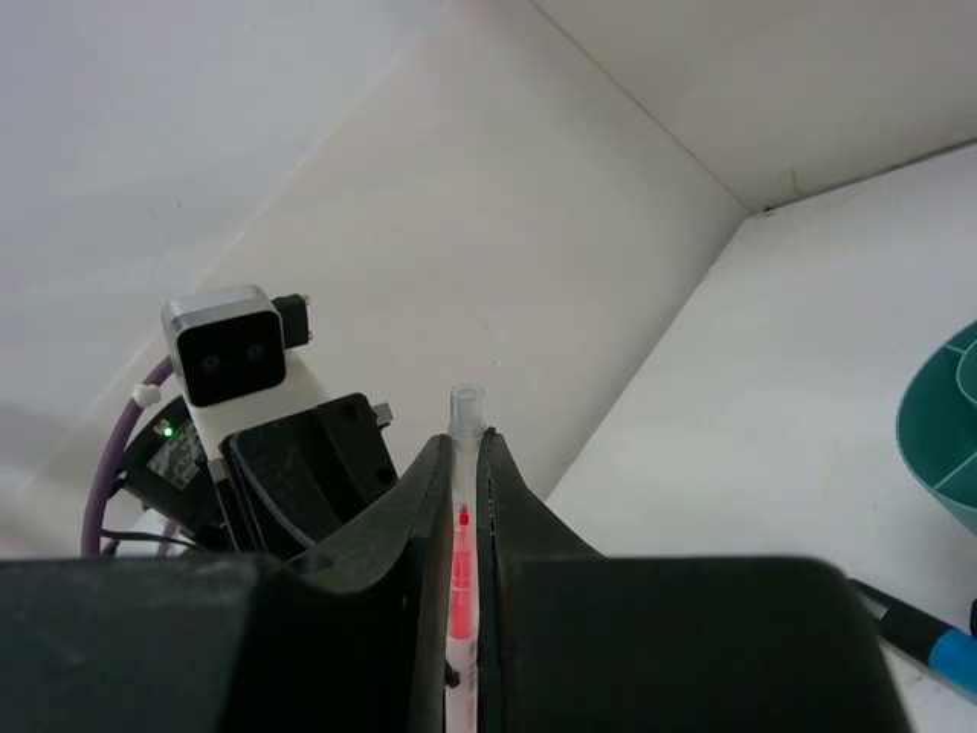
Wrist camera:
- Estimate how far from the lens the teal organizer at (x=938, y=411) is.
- The estimated depth of the teal organizer at (x=938, y=411) from the camera is 34.7 centimetres.
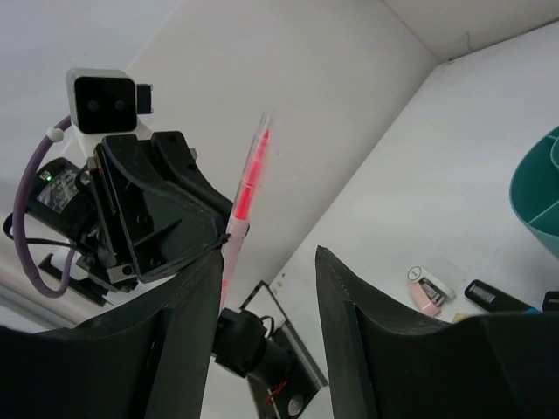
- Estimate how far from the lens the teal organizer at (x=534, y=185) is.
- The estimated depth of the teal organizer at (x=534, y=185) from the camera is 31.5 centimetres.
